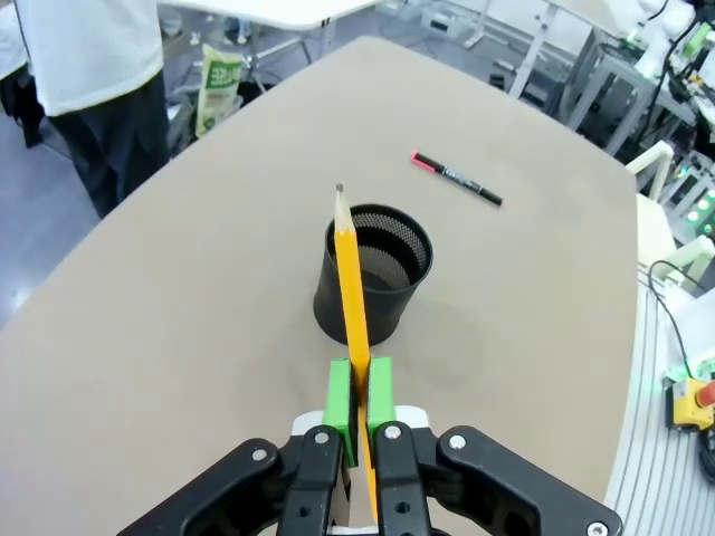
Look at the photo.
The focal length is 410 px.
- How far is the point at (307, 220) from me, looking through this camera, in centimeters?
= 43.0
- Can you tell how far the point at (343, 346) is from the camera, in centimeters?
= 36.0
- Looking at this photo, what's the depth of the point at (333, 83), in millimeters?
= 590
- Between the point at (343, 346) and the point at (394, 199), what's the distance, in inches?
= 7.7
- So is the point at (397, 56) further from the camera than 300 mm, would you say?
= Yes.
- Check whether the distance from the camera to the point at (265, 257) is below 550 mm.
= Yes.
